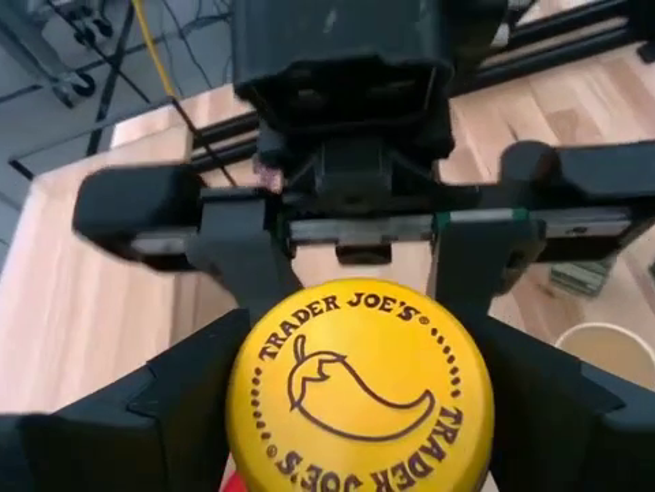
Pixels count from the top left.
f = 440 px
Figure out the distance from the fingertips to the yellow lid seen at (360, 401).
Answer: The yellow lid seen at (360, 401) is 3.2 centimeters away.
